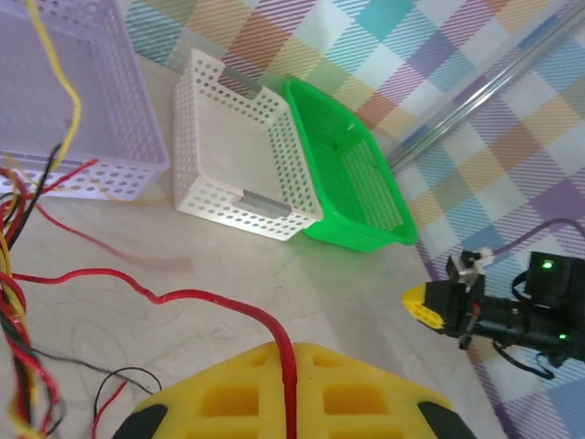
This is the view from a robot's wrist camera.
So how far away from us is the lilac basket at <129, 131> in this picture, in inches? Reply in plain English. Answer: Roughly 19.0 inches.
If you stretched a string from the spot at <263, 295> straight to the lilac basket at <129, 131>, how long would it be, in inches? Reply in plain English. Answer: About 10.9 inches.
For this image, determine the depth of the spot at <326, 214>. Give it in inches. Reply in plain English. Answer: About 23.1 inches.
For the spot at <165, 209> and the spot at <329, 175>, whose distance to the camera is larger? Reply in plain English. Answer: the spot at <329, 175>
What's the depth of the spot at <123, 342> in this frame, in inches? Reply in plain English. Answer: The camera is 14.3 inches from the spot at <123, 342>.
